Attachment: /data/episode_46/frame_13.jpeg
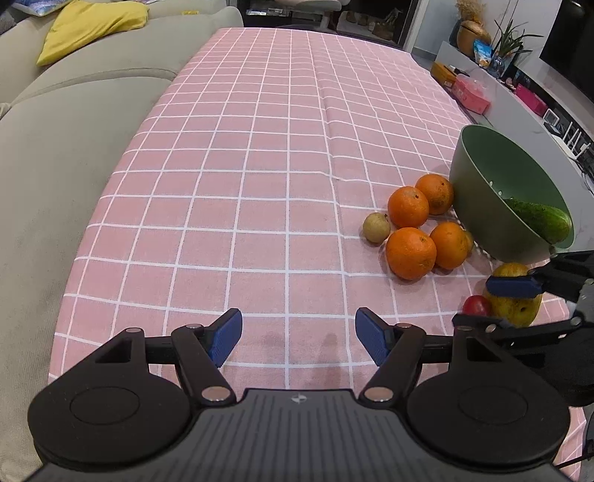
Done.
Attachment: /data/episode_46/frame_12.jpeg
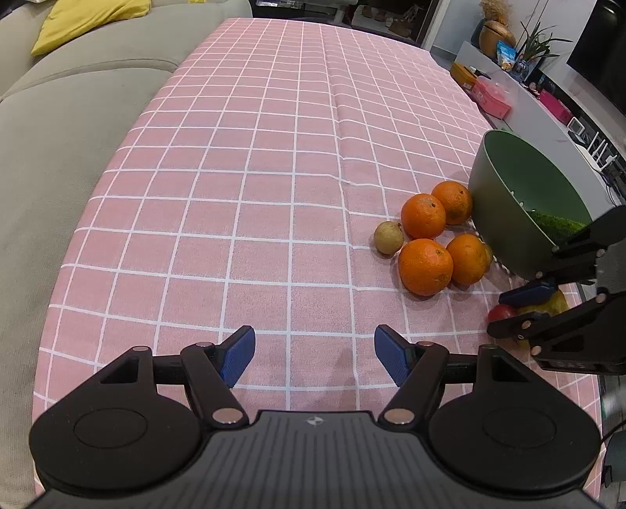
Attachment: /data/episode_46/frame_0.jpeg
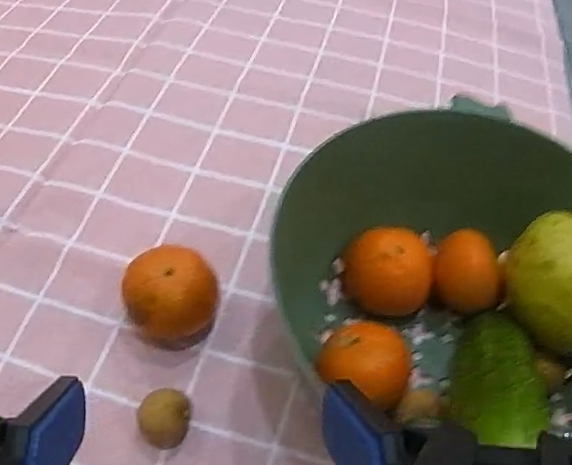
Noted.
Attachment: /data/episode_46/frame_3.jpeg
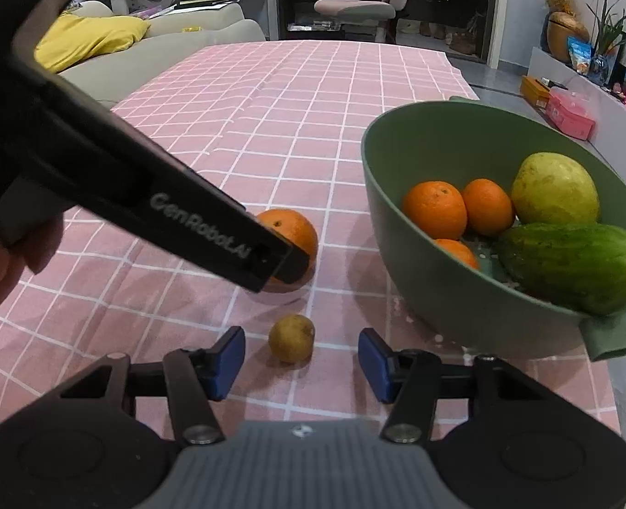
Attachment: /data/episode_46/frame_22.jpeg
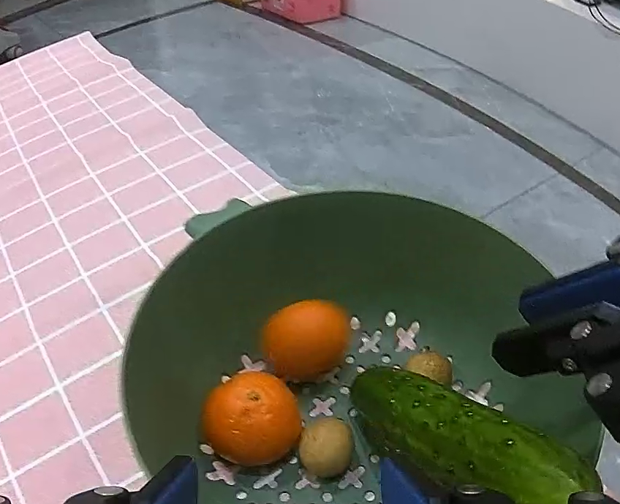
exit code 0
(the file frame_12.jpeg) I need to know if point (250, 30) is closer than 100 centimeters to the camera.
Yes.

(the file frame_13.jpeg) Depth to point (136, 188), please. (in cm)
25.4 centimeters.

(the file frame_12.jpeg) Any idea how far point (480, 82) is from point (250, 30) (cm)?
177.1 centimeters.

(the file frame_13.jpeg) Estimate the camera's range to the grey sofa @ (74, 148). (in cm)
28.9 centimeters.

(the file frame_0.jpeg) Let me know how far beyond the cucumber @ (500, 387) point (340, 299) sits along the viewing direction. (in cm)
13.2 centimeters.

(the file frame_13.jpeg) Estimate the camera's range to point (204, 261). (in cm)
22.2 centimeters.

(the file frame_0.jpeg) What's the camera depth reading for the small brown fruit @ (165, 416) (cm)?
25.6 centimeters.

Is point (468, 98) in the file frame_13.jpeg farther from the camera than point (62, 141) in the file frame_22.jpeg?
Yes.

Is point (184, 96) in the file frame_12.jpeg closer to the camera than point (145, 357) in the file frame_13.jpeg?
No.

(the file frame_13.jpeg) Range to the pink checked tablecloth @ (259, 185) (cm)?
27.4 centimeters.

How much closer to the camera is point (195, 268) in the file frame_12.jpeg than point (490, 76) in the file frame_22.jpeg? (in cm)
129.1 centimeters.

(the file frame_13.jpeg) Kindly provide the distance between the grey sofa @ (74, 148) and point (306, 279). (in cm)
38.3 centimeters.

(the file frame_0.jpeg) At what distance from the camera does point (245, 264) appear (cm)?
33.8 centimeters.

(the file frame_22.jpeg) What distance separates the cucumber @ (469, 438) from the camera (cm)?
17.0 centimeters.

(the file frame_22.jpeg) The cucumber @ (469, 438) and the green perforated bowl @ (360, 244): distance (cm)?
13.7 centimeters.

